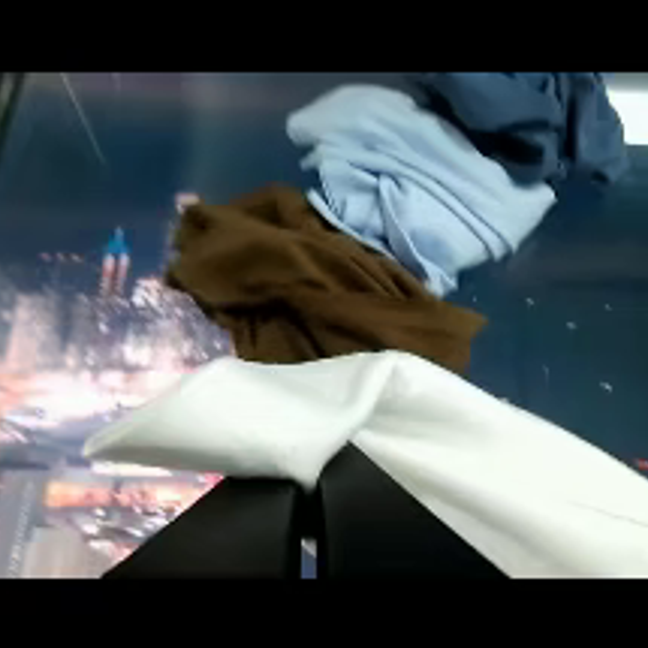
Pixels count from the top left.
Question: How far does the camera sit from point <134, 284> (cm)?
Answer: 64.8

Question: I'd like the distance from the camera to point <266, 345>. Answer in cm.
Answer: 58.1

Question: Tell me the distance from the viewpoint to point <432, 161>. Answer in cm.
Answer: 66.4

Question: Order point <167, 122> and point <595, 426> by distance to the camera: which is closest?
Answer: point <595, 426>

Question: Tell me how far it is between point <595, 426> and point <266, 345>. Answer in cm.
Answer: 27.9

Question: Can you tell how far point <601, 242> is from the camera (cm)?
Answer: 68.1

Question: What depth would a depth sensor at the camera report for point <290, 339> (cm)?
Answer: 58.2

